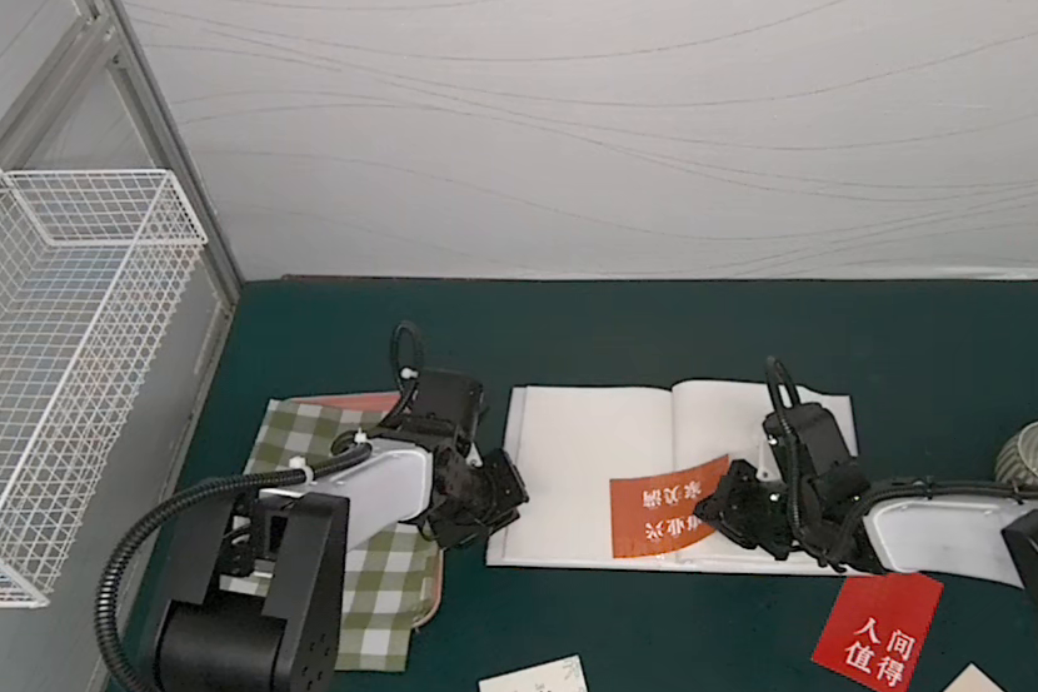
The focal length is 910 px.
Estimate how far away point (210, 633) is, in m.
0.513
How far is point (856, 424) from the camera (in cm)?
109.0
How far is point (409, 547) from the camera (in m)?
0.983
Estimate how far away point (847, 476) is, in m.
0.798
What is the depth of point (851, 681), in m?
0.899
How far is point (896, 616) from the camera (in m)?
0.945
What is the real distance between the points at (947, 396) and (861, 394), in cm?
10.4
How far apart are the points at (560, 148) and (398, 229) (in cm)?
25.4
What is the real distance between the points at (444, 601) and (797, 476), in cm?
39.7
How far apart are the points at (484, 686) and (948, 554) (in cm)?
47.6
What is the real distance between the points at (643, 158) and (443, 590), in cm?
56.3
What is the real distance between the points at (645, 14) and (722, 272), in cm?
38.6
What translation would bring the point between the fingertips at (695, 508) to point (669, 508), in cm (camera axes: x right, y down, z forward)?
-2.7, 0.3, 2.2
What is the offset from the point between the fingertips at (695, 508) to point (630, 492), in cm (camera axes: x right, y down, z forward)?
-7.0, -1.3, 3.3
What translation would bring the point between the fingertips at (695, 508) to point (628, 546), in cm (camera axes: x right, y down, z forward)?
-7.3, 4.0, -0.1
